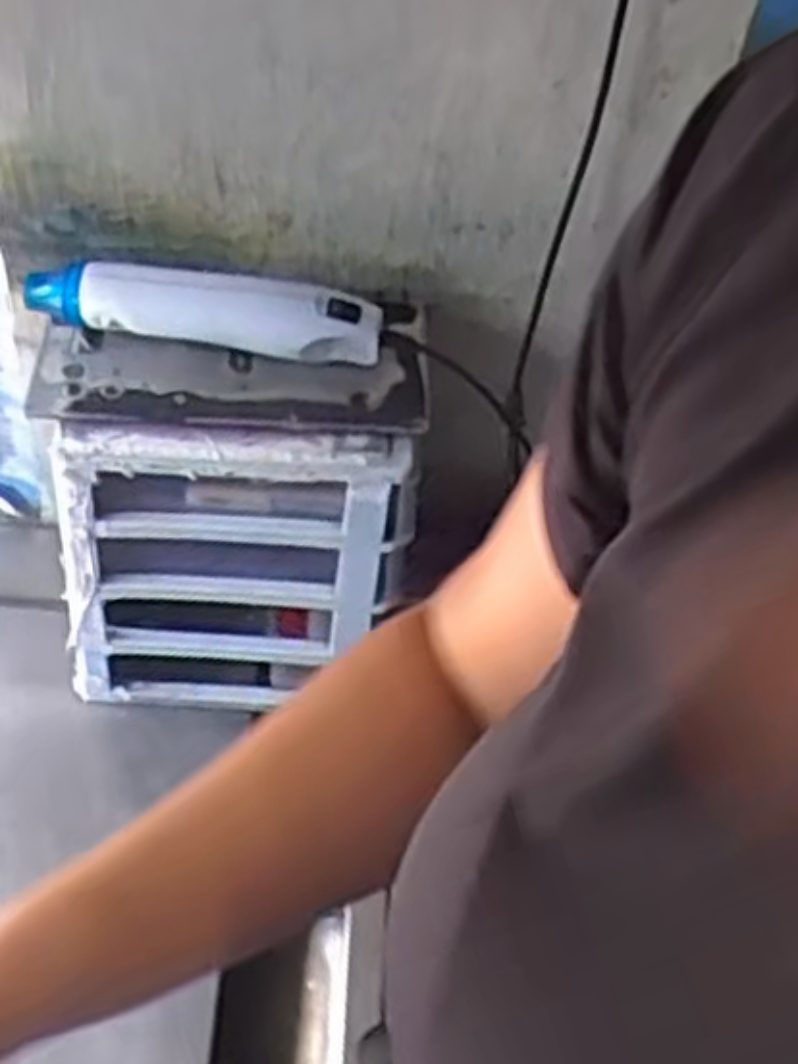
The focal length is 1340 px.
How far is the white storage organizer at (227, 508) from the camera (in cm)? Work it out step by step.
Endpoints: (224, 351), (224, 708)
True size ≈ 24.4 cm
Size in the image = 708 - 351 = 357 px
Depth = focal length * true size / size in the image = 1340 * 24.4 / 357 = 91.6 cm
